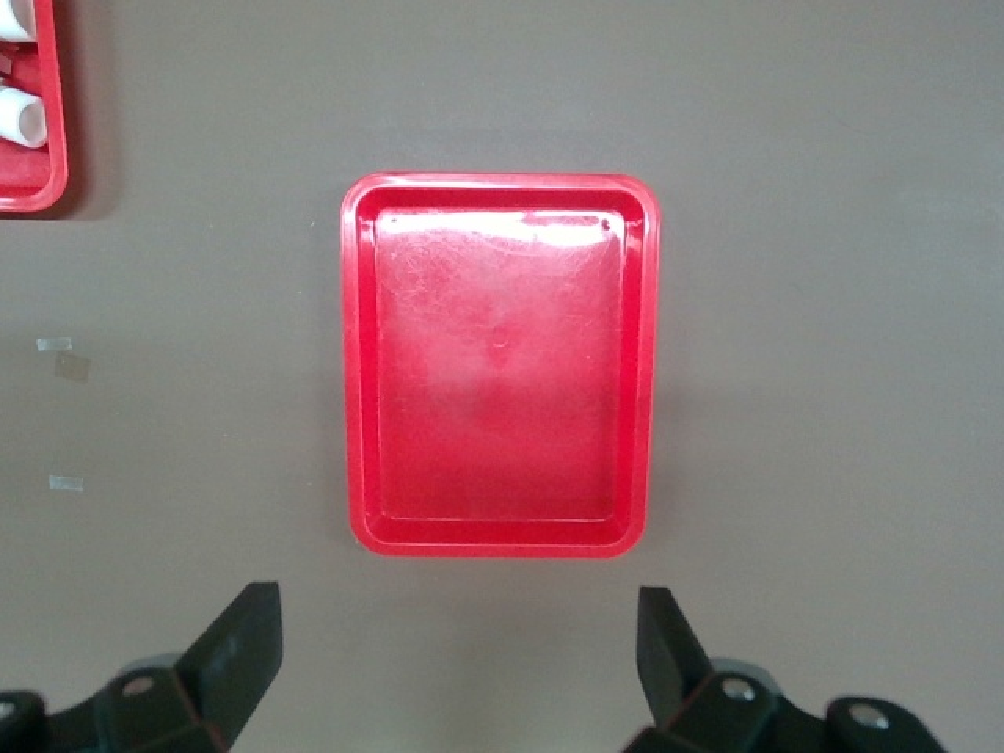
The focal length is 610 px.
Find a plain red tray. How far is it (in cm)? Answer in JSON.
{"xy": [499, 291], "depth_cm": 53.7}
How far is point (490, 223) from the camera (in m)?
0.53
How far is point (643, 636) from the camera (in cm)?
14.3
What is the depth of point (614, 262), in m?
0.53
